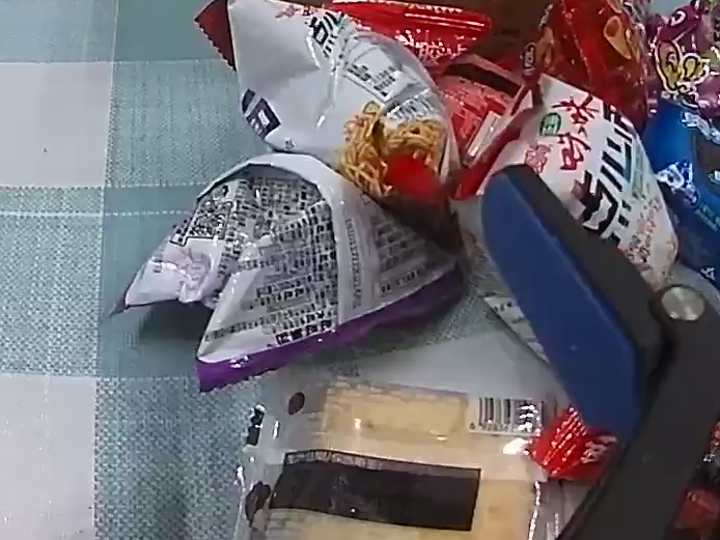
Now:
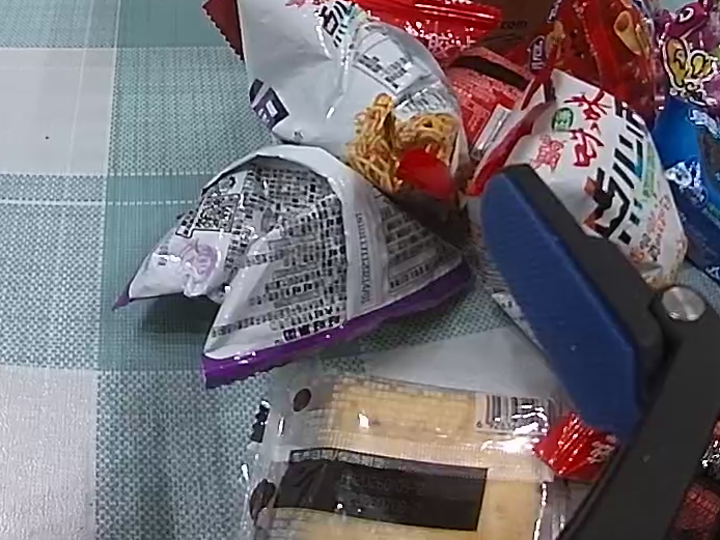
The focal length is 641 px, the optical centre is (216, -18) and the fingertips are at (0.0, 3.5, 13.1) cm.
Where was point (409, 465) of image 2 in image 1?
[402, 467]
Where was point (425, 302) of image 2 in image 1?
[417, 306]
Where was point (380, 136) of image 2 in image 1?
[369, 143]
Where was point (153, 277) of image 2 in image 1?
[148, 284]
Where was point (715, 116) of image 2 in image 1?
[708, 118]
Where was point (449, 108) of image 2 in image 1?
[437, 115]
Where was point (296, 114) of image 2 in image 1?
[287, 123]
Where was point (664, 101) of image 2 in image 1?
[656, 104]
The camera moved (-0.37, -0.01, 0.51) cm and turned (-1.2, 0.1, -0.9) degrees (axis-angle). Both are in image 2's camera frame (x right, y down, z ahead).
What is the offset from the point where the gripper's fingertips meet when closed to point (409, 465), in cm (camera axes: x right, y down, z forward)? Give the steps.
Same point in image 1: (402, 467)
Lens distortion: too large to triangulate
Depth ≈ 13.7 cm
Right of the camera ≈ 5.5 cm
Down from the camera ≈ 13.8 cm
From the fingertips = (right, down, depth) − fingertips = (5.5, 13.8, 13.7) − (0.0, 3.5, 13.1) = (5.5, 10.3, 0.6) cm
Is that point where the fingertips would close? no
